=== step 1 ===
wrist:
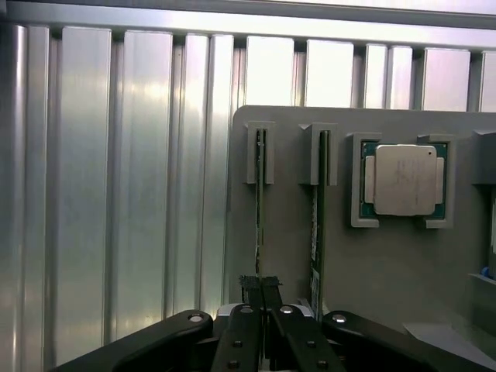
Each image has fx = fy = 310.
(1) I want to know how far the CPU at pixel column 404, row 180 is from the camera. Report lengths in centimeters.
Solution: 18.2cm
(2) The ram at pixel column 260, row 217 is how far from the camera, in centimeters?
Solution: 18.5cm
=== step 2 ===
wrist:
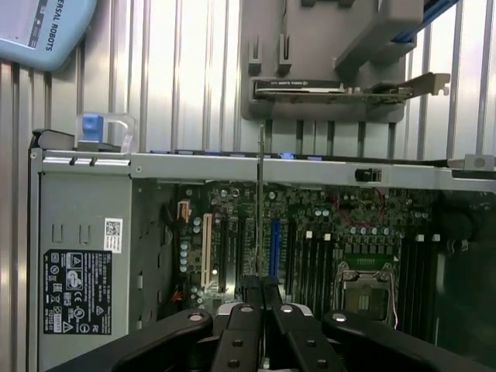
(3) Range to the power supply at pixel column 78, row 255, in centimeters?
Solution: 22.3cm
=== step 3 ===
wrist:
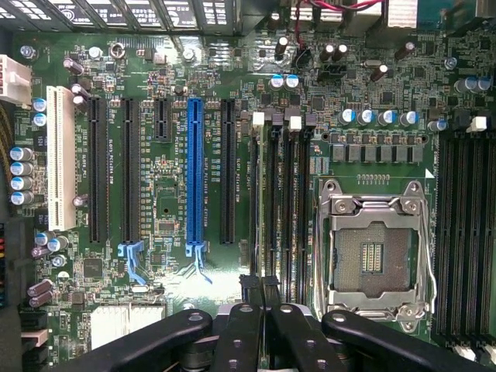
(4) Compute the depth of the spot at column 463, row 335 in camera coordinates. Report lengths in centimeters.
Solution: 20.3cm
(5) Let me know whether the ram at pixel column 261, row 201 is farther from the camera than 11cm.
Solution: yep
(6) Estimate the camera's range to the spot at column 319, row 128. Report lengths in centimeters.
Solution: 19.9cm
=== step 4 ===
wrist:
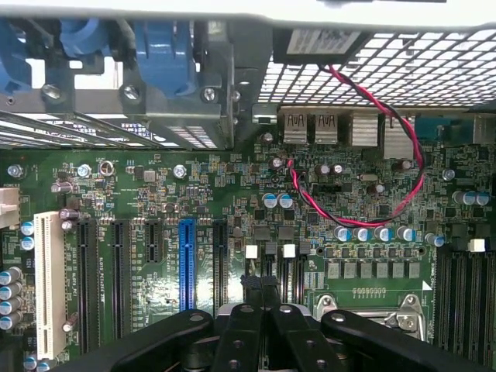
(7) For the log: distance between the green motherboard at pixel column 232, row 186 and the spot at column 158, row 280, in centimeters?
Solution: 7.6cm
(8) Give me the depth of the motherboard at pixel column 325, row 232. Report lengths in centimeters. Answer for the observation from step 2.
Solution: 36.5cm
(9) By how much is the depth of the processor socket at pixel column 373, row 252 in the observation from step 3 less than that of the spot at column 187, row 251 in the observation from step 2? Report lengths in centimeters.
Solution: 17.0cm
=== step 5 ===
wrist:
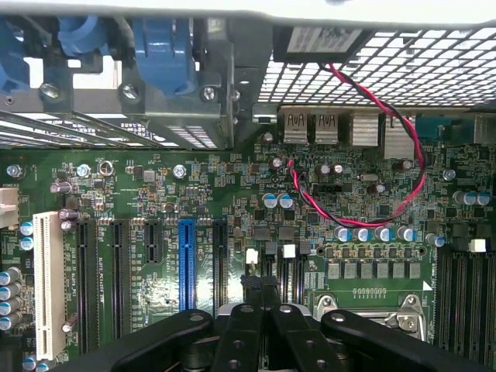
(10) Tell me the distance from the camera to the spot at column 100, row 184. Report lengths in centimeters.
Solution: 18.7cm
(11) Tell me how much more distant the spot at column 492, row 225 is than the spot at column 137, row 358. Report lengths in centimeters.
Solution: 12.1cm
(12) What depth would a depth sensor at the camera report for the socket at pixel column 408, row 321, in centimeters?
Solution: 19.2cm
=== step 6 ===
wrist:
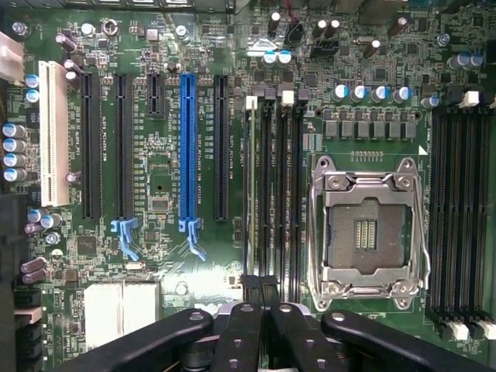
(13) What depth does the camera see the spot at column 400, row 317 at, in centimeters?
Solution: 20.7cm
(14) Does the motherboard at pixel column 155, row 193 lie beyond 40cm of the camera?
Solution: nope
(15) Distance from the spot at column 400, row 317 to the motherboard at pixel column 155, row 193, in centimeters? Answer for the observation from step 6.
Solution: 18.5cm
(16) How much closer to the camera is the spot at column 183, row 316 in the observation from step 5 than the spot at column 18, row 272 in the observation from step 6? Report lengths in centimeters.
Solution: 8.5cm
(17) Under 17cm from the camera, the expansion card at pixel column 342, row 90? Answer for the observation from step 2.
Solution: nope
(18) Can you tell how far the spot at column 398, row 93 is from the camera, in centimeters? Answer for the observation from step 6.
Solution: 19.4cm
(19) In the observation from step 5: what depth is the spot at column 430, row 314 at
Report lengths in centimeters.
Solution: 19.8cm
